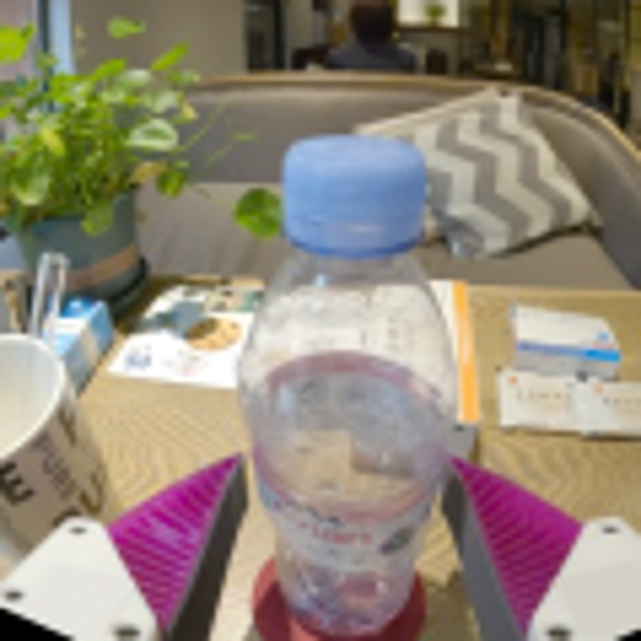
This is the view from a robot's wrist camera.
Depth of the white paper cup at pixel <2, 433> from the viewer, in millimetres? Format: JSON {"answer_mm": 197}
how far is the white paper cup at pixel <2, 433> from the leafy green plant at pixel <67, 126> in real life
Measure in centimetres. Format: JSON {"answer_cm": 25.8}
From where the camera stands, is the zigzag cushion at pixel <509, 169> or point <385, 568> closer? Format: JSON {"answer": "point <385, 568>"}
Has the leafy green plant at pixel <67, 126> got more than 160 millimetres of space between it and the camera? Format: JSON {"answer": true}
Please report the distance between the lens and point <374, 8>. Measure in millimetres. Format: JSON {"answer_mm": 1637}
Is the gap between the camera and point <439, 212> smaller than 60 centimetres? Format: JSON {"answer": false}
